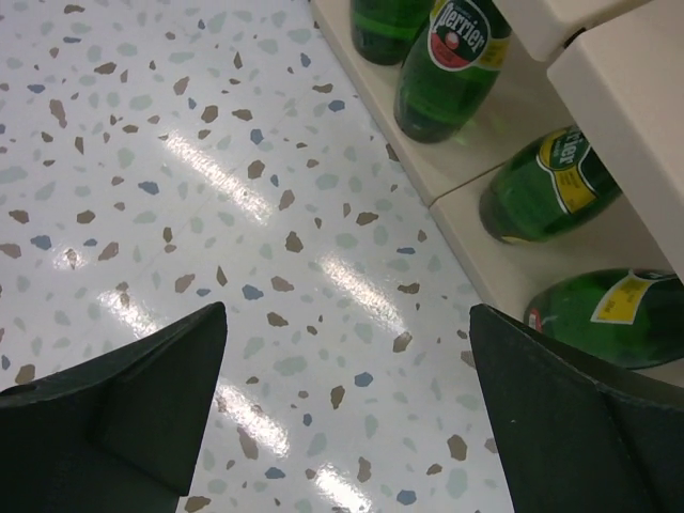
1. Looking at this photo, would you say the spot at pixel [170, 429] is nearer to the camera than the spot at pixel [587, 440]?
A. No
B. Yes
A
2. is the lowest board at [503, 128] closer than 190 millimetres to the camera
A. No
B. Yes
A
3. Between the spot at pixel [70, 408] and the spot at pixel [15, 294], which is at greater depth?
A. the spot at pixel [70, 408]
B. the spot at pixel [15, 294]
B
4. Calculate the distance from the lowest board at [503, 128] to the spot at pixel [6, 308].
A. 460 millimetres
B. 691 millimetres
A
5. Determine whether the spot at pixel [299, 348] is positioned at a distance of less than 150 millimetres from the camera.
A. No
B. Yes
A
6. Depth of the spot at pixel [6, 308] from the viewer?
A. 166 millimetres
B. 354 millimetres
B
